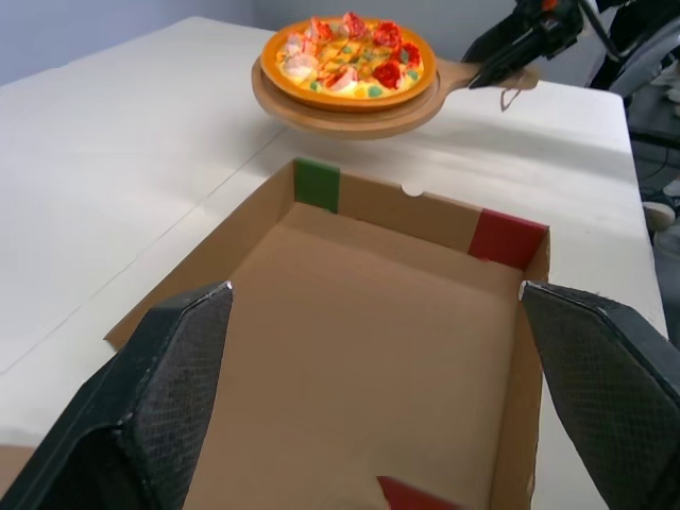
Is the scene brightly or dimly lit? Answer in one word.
Brightly
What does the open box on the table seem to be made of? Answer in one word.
Cardboard
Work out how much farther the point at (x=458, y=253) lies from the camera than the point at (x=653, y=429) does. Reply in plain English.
The range offset of the point at (x=458, y=253) beyond the point at (x=653, y=429) is 28.2 centimeters.
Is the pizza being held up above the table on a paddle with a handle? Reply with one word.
Yes
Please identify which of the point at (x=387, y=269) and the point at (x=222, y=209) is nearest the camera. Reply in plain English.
Of the point at (x=387, y=269) and the point at (x=222, y=209), the lower depth value goes to the point at (x=387, y=269).
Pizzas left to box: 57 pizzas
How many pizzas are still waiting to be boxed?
There are 57 pizzas left to box.
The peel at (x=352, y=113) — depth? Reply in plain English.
The estimated depth of the peel at (x=352, y=113) from the camera is 34.8 centimeters.
